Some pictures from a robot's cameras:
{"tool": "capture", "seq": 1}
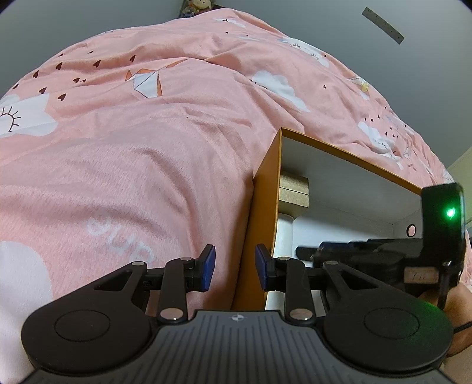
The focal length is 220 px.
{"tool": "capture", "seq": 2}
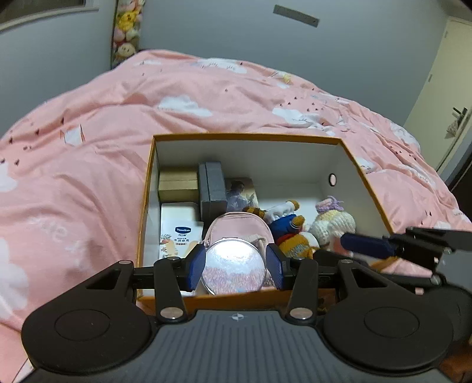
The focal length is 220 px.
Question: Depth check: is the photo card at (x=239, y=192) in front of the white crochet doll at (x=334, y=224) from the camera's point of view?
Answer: No.

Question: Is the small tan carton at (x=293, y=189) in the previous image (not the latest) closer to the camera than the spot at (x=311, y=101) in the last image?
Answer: Yes.

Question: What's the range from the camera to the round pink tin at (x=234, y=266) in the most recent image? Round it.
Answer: 22 cm.

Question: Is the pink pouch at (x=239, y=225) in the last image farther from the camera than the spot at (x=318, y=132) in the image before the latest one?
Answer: No.

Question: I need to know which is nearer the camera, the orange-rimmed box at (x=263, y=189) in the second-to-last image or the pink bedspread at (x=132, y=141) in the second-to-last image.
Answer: The pink bedspread.

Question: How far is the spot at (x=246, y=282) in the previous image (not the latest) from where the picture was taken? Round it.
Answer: 20 cm.

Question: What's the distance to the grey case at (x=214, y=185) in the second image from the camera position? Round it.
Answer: 29 cm.

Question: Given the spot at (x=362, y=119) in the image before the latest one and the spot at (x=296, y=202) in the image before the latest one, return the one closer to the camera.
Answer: The spot at (x=296, y=202) in the image before the latest one.

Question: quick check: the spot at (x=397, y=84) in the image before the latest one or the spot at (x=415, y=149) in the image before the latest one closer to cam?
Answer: The spot at (x=415, y=149) in the image before the latest one.

